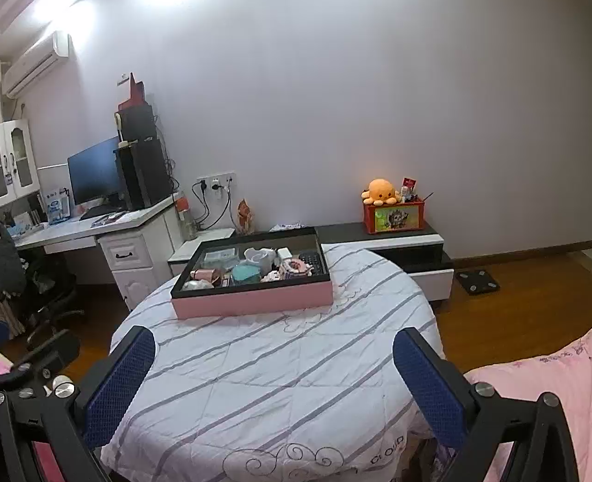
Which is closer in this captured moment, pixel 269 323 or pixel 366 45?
pixel 269 323

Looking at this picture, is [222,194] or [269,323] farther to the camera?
[222,194]

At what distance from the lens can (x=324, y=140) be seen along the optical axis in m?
1.516

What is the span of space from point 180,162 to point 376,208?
3.834ft

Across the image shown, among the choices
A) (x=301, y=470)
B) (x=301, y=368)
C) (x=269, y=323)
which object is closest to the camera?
(x=301, y=470)

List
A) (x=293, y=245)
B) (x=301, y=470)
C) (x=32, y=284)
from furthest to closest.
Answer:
(x=32, y=284)
(x=293, y=245)
(x=301, y=470)

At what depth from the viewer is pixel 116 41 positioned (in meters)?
1.277

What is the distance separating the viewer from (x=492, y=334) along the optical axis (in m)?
1.138

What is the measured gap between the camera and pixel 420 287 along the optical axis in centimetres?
135.1

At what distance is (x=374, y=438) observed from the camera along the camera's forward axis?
0.240 metres

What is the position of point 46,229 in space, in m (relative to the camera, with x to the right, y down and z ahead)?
(-1.832, -0.102, 1.514)

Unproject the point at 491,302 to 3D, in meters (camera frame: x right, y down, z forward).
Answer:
(1.149, 0.344, 1.350)

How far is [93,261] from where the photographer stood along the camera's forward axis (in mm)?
1921

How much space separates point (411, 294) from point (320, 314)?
16.1 centimetres

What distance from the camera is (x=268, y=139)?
5.020ft

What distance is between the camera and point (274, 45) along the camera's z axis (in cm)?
131.5

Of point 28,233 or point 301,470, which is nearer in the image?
point 301,470

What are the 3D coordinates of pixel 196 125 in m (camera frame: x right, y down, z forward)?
(-0.572, -0.679, 1.504)

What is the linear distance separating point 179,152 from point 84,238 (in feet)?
2.479

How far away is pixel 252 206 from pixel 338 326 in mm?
1355

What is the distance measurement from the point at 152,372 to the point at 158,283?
110.5 cm

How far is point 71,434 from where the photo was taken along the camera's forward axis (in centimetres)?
4.1

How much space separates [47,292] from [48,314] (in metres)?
0.183
